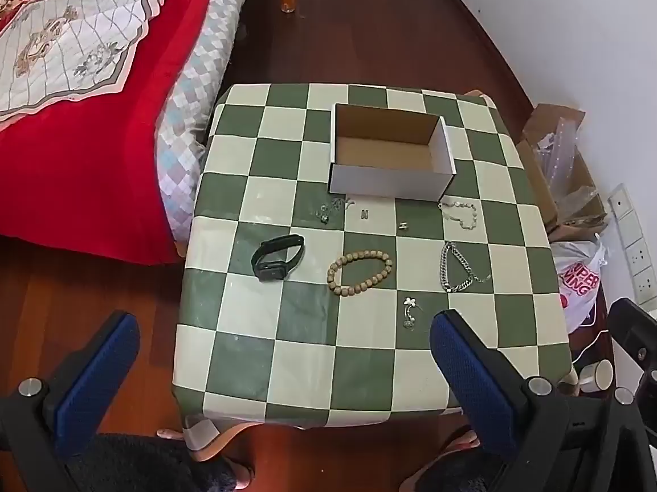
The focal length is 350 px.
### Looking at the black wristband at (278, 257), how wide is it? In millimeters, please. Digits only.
73

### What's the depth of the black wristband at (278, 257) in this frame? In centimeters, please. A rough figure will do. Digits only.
47

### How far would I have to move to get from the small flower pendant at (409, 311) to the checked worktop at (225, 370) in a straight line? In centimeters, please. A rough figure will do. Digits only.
24

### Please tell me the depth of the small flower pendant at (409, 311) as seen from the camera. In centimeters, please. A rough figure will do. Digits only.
42

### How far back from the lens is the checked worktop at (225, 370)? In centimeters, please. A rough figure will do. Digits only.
39

